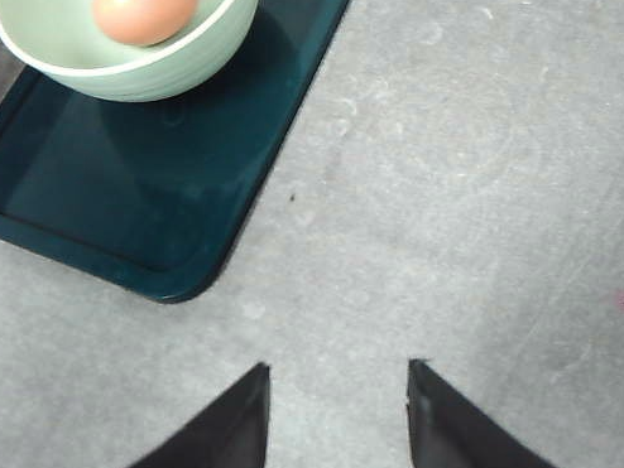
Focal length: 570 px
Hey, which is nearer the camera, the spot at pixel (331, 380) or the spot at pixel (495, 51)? The spot at pixel (331, 380) is the nearer one.
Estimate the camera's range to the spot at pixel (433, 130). Around 28.5 centimeters.
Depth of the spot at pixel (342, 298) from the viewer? The spot at pixel (342, 298) sits about 26.2 centimeters away.
